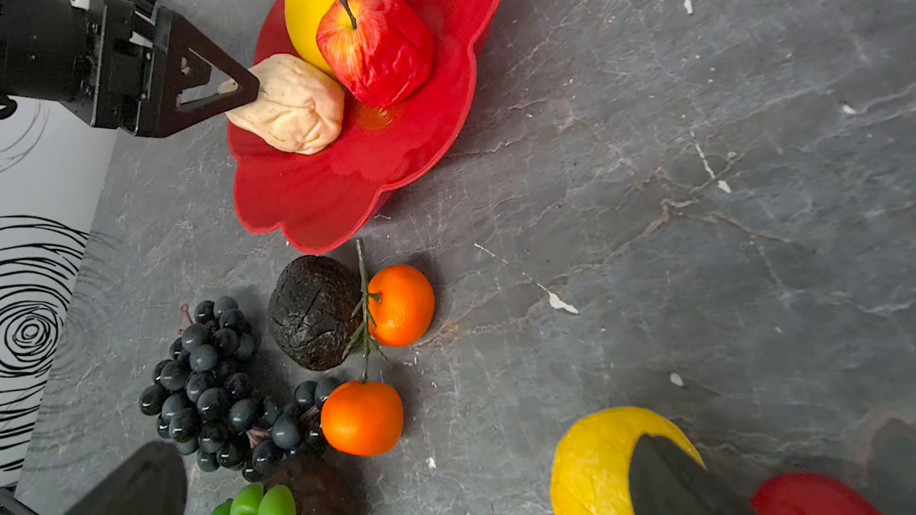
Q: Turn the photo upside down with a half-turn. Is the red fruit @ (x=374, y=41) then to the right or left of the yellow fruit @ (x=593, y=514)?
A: right
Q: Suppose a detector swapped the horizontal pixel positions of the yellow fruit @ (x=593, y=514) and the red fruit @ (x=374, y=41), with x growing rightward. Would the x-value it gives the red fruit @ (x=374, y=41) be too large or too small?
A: too large
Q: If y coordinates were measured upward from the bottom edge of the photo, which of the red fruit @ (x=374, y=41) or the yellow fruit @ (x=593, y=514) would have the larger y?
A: the red fruit
